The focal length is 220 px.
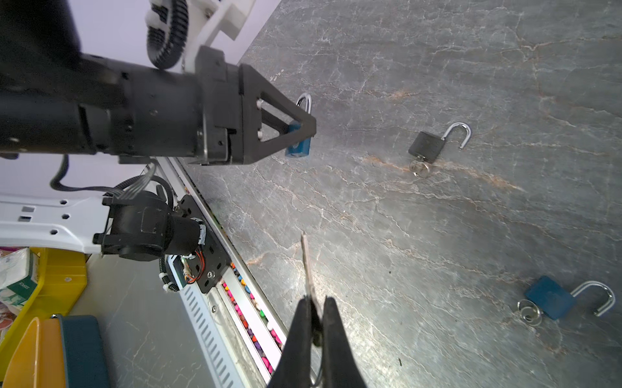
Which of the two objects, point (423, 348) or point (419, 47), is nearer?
point (423, 348)

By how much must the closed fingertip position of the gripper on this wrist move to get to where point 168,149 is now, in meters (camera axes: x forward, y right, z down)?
(0.054, -0.098, -0.074)

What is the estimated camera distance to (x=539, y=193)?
0.22 meters

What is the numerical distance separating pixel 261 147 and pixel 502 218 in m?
0.25

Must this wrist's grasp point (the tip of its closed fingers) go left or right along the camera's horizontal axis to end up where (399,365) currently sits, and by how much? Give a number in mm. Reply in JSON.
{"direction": "right", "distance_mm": 90}

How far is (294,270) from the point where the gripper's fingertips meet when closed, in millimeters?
231

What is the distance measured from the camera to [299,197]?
348mm

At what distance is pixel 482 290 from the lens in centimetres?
21.8

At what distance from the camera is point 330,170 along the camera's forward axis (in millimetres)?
336

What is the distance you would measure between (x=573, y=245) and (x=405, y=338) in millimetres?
177

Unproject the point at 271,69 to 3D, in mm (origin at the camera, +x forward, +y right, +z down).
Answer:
(478, -94, -241)

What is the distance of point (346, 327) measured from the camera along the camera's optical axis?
0.863 feet

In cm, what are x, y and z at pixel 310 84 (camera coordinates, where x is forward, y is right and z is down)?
(40.9, -0.7, -17.9)

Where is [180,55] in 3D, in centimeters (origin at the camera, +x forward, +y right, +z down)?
(14.6, -9.0, -8.2)

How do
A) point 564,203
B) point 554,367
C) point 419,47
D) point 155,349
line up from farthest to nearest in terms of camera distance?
point 155,349 > point 419,47 > point 564,203 > point 554,367

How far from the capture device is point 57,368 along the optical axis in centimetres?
37.3

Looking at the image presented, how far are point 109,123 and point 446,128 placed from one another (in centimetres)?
32.7

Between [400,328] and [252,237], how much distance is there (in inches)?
9.62

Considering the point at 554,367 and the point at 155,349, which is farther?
the point at 155,349

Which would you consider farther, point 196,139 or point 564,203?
point 564,203

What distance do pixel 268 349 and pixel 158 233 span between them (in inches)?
8.61

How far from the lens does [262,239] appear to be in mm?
357

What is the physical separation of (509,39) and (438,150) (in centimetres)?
16.4

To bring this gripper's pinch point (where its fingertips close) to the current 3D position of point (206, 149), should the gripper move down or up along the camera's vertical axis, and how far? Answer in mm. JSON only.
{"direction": "up", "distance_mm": 72}

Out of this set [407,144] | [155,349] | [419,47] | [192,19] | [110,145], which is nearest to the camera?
[110,145]

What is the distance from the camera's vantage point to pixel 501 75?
268mm

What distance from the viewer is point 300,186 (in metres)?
0.35
